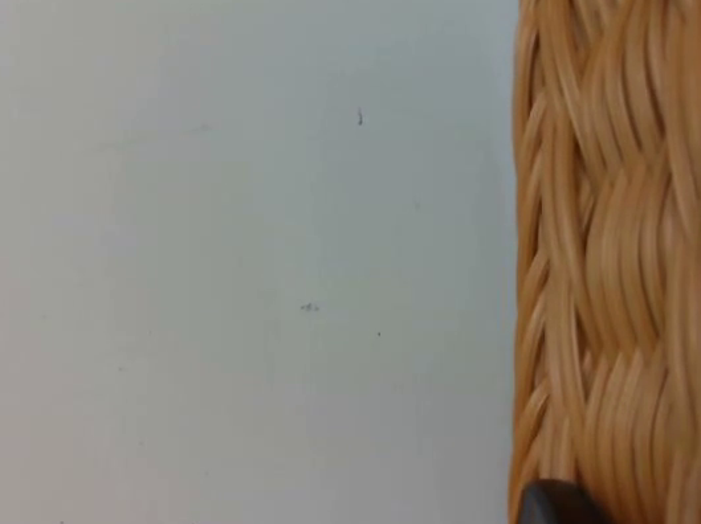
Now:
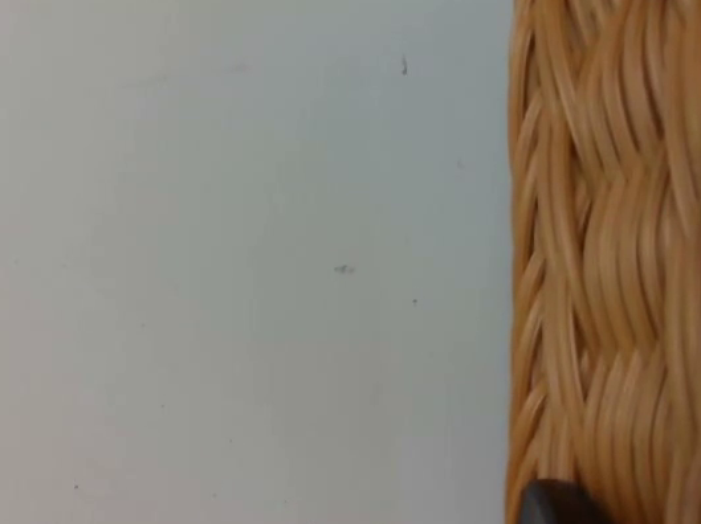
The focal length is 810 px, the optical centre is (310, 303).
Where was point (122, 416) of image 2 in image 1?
[106, 454]
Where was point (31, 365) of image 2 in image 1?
[18, 410]
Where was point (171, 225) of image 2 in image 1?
[148, 273]
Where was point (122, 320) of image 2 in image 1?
[104, 364]
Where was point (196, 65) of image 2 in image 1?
[168, 123]
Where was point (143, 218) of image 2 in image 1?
[122, 268]
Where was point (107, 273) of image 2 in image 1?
[89, 320]
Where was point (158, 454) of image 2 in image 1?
[141, 489]
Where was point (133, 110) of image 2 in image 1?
[109, 167]
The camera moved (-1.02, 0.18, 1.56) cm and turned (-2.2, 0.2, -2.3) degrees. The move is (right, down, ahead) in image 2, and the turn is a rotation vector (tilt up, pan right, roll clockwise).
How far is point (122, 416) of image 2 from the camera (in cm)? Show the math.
Same point in image 1: (106, 454)
Lens distortion: small
With the camera's turn undone = (106, 454) rotated by (2.2, -0.2, 2.3) degrees = (99, 414)
Disparity in x = 99 - 122 = -23 px
Pixels from centre = 99 - 310 = -211 px
Depth = (focal length * move right - pixels from centre * move ahead) / disparity = (810 * (-1.02) - (-211) * 1.56) / (-23) = (-826.2 - (-329.16)) / (-23) = -497.04 / (-23) = 21.6 cm
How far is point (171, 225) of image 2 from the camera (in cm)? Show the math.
Same point in image 1: (148, 273)
Lens distortion: small
With the camera's turn undone = (148, 273) rotated by (2.2, -0.2, 2.3) degrees = (147, 235)
Disparity in x = 147 - 171 = -24 px
Pixels from centre = 147 - 310 = -163 px
Depth = (focal length * move right - pixels from centre * move ahead) / disparity = (810 * (-1.02) - (-163) * 1.56) / (-24) = (-826.2 - (-254.28)) / (-24) = -571.92 / (-24) = 23.8 cm
